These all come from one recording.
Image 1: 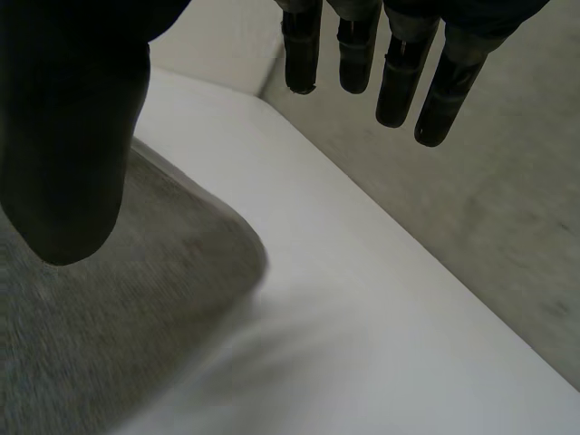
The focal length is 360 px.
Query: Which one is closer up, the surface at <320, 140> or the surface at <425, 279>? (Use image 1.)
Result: surface at <425, 279>
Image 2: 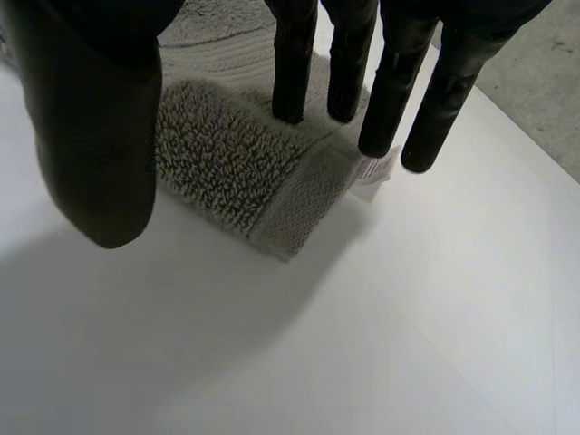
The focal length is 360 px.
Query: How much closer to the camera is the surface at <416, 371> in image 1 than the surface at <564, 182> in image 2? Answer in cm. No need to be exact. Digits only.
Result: 14
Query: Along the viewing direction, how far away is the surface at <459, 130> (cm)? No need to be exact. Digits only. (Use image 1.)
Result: 61
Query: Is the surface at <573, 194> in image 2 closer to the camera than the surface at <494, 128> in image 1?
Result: yes
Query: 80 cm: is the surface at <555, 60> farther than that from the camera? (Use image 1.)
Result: no
